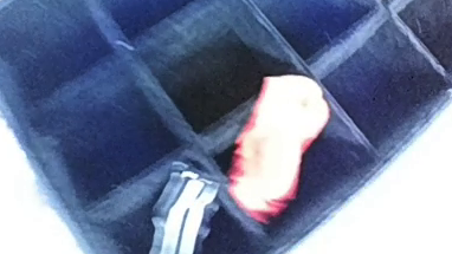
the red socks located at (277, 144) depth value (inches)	9.8
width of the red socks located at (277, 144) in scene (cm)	4.4
